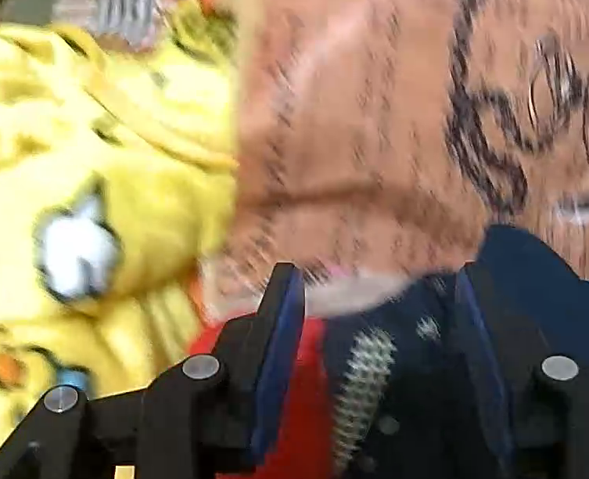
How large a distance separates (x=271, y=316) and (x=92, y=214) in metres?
0.138

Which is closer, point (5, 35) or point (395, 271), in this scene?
point (395, 271)

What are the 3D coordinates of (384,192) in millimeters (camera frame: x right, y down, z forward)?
(46, -24, 244)

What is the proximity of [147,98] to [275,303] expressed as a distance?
0.184m

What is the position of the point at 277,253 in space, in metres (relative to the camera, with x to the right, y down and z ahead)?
(-0.009, 0.008, 0.263)

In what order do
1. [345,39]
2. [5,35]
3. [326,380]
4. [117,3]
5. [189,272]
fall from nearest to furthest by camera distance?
1. [326,380]
2. [345,39]
3. [189,272]
4. [5,35]
5. [117,3]

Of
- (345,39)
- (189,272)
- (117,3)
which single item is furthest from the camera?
(117,3)

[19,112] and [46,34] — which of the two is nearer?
[19,112]

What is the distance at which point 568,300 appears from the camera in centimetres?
14.8

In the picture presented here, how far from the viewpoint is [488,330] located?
88mm

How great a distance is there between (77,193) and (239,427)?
0.553ft

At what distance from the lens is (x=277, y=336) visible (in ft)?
0.314

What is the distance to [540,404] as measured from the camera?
70 millimetres

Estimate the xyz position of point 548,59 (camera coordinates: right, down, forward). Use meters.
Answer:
(0.141, -0.098, 0.227)

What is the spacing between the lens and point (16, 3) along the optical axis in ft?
2.001

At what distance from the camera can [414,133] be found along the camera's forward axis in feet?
0.766

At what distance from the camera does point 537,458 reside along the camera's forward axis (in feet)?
0.212

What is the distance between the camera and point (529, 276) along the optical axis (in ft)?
0.514

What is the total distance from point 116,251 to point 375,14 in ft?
0.552

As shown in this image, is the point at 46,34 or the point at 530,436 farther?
the point at 46,34

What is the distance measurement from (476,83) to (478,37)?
2.5 cm

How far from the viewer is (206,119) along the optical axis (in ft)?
0.780

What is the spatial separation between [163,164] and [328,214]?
0.090 meters
